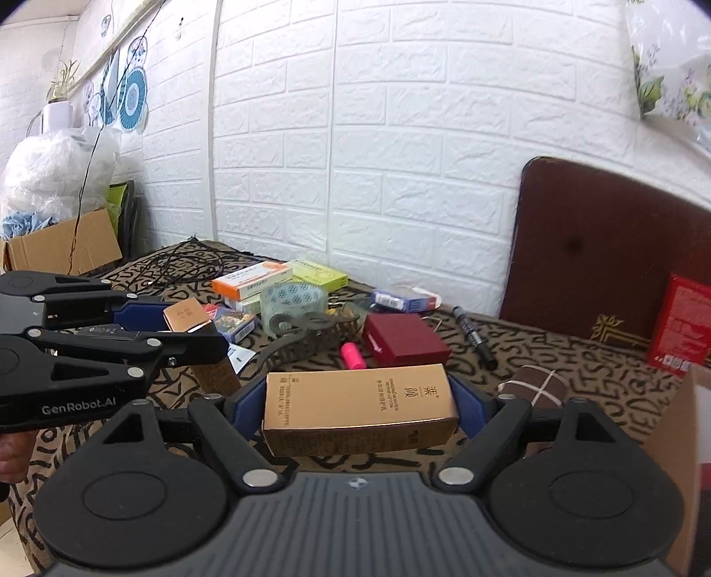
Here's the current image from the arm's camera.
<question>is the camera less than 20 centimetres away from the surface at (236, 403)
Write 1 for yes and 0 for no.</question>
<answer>1</answer>
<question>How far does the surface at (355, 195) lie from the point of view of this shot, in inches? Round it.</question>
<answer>19 inches</answer>
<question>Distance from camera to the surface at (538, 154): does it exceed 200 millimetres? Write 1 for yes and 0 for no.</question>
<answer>1</answer>
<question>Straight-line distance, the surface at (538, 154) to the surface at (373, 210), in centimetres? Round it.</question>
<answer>25 centimetres</answer>
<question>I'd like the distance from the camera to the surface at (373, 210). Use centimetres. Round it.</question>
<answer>48 centimetres</answer>
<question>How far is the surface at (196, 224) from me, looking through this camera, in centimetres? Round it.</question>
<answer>67 centimetres</answer>
